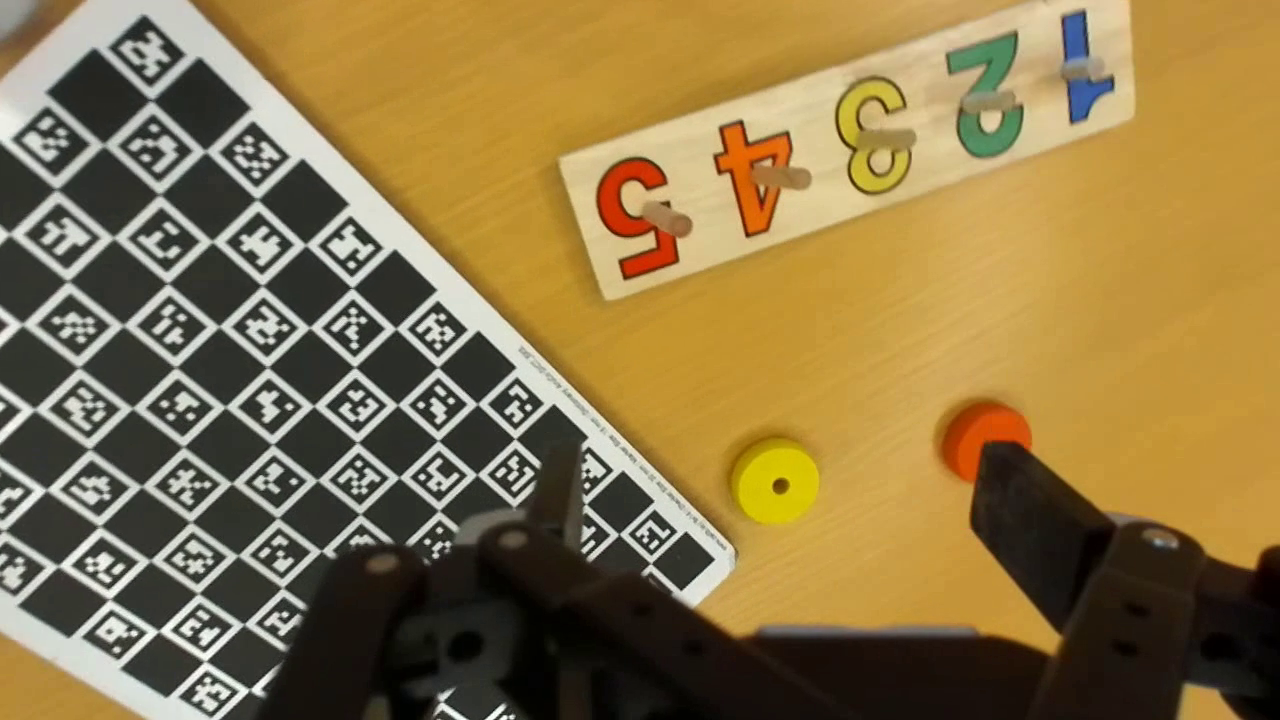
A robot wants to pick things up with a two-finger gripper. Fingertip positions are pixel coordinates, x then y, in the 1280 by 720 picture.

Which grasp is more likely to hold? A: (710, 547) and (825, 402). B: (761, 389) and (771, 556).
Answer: B

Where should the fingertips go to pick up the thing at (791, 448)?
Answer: [[767, 554], [774, 389]]

